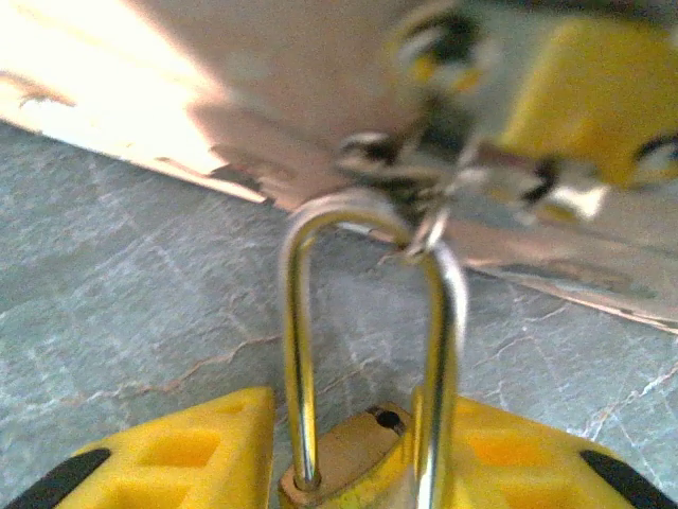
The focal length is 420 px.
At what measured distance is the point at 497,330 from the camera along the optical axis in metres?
0.108

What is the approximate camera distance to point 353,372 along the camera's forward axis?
0.101 metres

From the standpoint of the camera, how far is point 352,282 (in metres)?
0.103

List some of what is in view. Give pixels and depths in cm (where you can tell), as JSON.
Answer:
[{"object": "silver shackle", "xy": [299, 350], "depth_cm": 9.1}, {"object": "padlock", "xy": [354, 466], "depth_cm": 9.1}, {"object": "grey table", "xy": [128, 286], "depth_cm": 9.4}, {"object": "small wire ring", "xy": [431, 239]}, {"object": "pink tin", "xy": [274, 84]}]

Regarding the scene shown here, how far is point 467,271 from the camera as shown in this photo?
0.108 m

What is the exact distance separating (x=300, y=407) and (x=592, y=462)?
2.21 inches

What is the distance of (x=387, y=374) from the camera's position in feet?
0.335

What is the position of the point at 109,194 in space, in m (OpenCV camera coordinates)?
(-0.054, -0.013, 0.095)

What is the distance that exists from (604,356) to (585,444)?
5.8 cm

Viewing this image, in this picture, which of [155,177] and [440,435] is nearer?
[440,435]

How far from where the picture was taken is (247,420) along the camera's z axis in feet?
0.246

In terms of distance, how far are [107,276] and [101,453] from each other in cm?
4.2

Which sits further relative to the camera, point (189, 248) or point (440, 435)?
point (189, 248)

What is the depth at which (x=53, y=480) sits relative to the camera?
5.7 centimetres

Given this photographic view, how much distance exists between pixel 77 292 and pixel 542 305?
0.115 meters

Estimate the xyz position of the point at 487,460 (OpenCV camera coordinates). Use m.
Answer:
(0.026, 0.037, 0.073)

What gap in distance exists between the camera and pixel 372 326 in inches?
4.05
